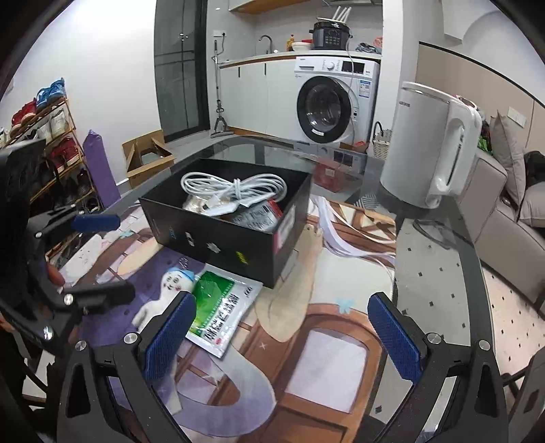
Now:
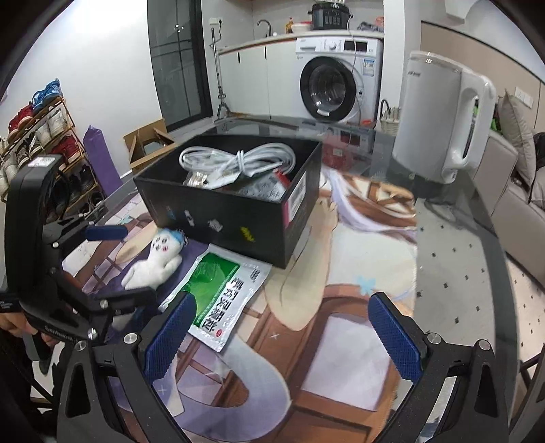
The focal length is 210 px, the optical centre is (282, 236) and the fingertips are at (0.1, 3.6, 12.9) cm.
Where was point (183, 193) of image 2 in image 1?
[184, 217]
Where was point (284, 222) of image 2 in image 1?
[274, 249]
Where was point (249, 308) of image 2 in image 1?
[242, 321]
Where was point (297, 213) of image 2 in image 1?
[285, 241]
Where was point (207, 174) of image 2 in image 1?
[206, 198]
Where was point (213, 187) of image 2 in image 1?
[212, 214]
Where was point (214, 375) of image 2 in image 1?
[210, 378]
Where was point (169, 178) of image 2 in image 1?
[172, 201]
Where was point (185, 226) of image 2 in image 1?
[184, 245]
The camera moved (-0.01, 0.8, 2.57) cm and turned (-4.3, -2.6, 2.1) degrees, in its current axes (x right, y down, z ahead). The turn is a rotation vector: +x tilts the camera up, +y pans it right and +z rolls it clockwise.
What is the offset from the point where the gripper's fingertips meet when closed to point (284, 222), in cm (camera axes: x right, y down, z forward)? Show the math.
Match in image 1: (274, 249)
Lens distortion: too large to triangulate
Estimated depth ~ 14.4 cm
Right of the camera = (x - centre x) * depth / focal length = (284 - 282) * 14.4 / 210 = 0.1 cm
Down from the camera = (y - centre y) * depth / focal length = (222 - 236) * 14.4 / 210 = -1.0 cm
Offset = (right, down, depth) - fingertips = (0.1, -1.0, 14.4) - (0.1, 3.6, 12.9) = (0.0, -4.6, 1.5) cm
If I closed now, would that point be between the fingertips? no
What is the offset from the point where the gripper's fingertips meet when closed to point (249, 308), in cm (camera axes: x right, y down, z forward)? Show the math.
Match in image 1: (242, 321)
Lens distortion: small
Corrected for the turn = (242, 321) rotated by (4.3, 2.6, -2.1) degrees = (255, 304)
Disparity in x = 255 - 249 = 6 px, too small to triangulate
Estimated depth ~ 15.8 cm
Right of the camera ~ -2.7 cm
Down from the camera ~ 5.7 cm
Offset = (right, down, depth) - fingertips = (-2.7, 5.7, 15.8) - (0.1, 3.6, 12.9) = (-2.8, 2.1, 2.9) cm
If I closed now, would that point be between the fingertips? no
